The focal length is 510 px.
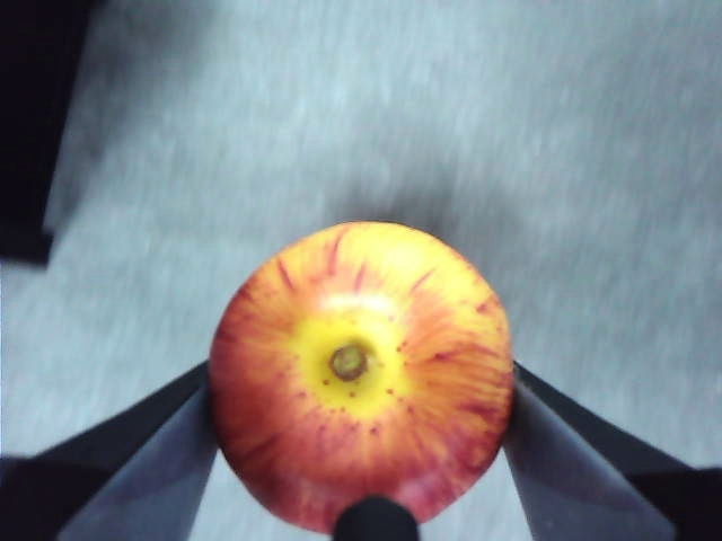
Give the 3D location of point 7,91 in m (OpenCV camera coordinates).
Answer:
(-0.116, -0.057, 0.162)

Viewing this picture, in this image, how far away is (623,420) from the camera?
0.510 ft

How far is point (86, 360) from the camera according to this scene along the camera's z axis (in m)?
0.178

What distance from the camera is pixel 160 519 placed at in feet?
0.342

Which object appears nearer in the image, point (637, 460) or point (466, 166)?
point (637, 460)

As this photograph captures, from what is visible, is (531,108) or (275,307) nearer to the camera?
(275,307)

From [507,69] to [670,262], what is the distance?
0.081 meters

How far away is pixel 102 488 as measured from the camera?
8.3cm

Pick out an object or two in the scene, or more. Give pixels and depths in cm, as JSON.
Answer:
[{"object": "apple", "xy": [361, 373], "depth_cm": 9.7}]

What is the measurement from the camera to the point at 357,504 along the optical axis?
0.064 meters

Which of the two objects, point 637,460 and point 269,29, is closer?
point 637,460

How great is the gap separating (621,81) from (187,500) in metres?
0.174

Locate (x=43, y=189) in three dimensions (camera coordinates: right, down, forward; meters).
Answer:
(-0.116, -0.028, 0.182)

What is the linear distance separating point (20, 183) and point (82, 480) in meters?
0.134

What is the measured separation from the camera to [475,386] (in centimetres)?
9.9

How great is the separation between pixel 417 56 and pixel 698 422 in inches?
5.75

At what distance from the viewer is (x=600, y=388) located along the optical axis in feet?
0.515

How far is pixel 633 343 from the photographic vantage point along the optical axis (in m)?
0.157
